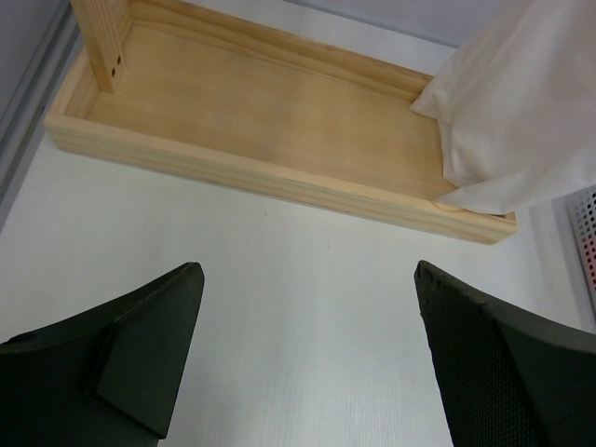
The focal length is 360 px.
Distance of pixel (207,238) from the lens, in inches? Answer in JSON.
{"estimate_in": 16.4}
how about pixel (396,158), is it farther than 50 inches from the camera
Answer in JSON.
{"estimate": false}
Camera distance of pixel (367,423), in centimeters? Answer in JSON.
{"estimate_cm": 38.0}
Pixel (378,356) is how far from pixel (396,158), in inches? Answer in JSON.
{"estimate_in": 10.8}
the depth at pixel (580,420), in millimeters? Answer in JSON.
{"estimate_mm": 61}
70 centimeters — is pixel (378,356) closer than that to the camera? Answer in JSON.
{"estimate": true}
